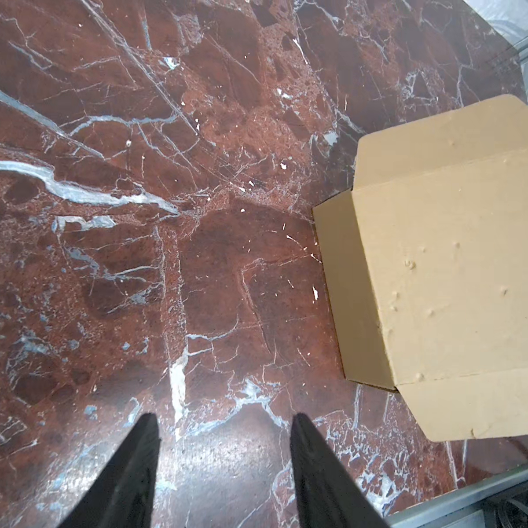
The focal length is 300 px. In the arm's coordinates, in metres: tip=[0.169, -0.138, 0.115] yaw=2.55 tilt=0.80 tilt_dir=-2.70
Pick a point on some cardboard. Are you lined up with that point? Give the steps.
Cardboard: at (483, 239)
Where the gripper would land if lowered straight down: (145, 378)
Gap right in the picture ~ 0.191 m
Gap up in the picture ~ 0.082 m
Picture right, in the arm's axes = (cos(yaw), sin(yaw)) = (cos(2.55), sin(2.55)) = (-0.830, 0.558)
Picture up, in the arm's axes = (-sin(yaw), cos(yaw)) = (-0.558, -0.830)
Move = gap right * picture right + gap up * picture up = 0.191 * (-0.830, 0.558) + 0.082 * (-0.558, -0.830) = (-0.204, 0.039) m
Goal = tip + move = (0.169, -0.138) + (-0.204, 0.039) = (-0.035, -0.099) m
Distance to move = sqrt((-0.204)**2 + 0.039**2) = 0.208 m
Lined up (within 0.02 m)? 0.208 >= 0.02, so no
